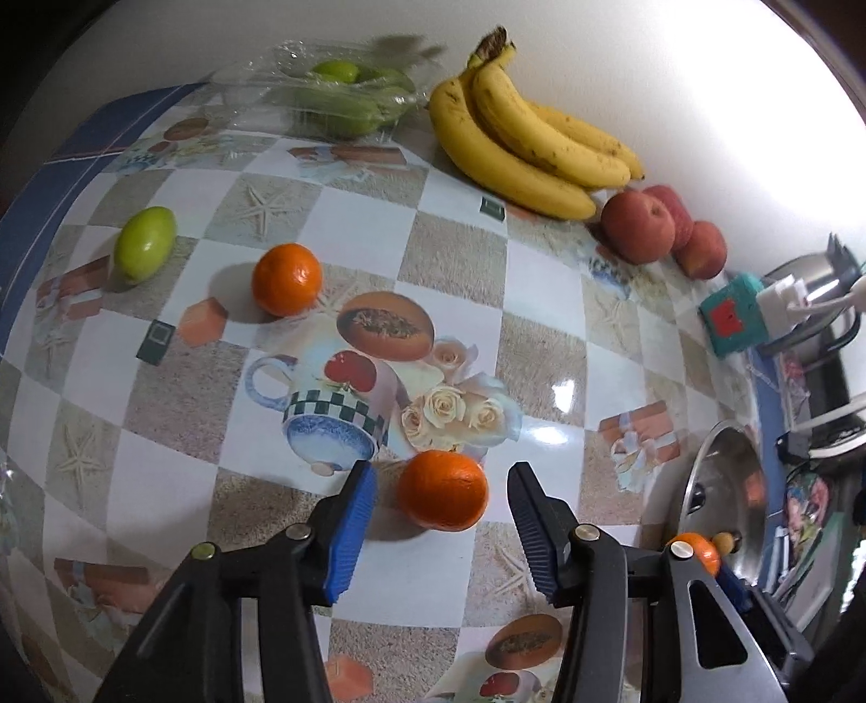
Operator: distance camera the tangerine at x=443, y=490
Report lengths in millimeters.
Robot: 125 mm
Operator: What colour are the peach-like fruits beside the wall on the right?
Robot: Pinkish red
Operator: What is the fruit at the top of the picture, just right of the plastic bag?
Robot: A bunch of bananas
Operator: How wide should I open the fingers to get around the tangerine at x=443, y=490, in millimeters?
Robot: 39 mm
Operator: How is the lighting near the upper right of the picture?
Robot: It is very bright there, with the white wall washed out by glare.
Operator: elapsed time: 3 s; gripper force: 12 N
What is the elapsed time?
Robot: 3 s
